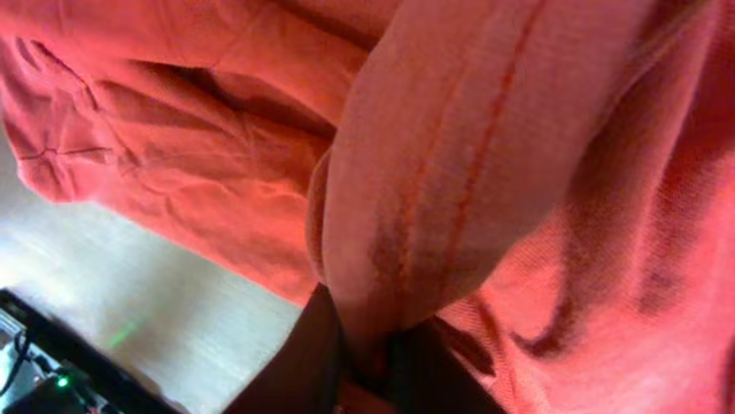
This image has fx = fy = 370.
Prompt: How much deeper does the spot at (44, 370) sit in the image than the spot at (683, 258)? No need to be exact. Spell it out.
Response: Thirty-seven centimetres.

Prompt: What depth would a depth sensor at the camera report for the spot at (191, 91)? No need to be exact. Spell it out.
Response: Sixteen centimetres.

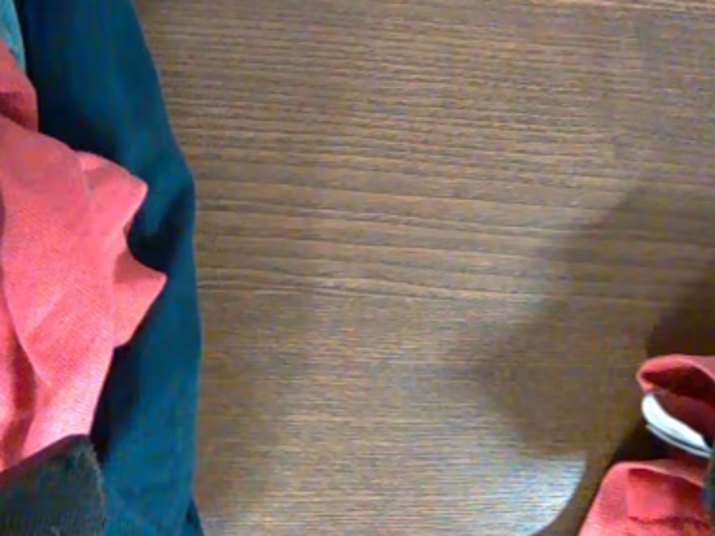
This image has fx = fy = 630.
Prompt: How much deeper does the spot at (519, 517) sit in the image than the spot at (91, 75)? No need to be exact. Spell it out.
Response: Six centimetres.

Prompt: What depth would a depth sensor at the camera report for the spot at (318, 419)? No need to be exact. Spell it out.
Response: Twenty-two centimetres.

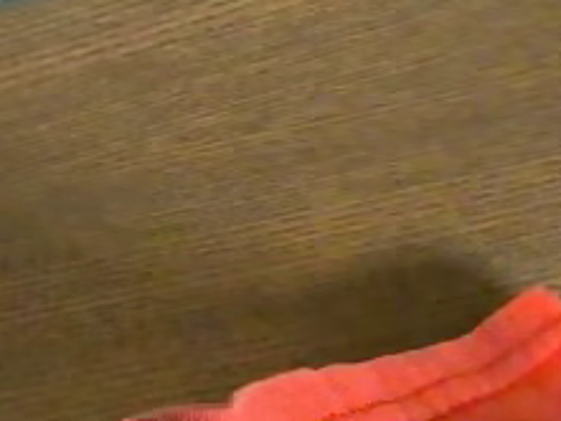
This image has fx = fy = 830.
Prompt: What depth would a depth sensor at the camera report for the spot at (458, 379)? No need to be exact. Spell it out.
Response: Twenty centimetres.

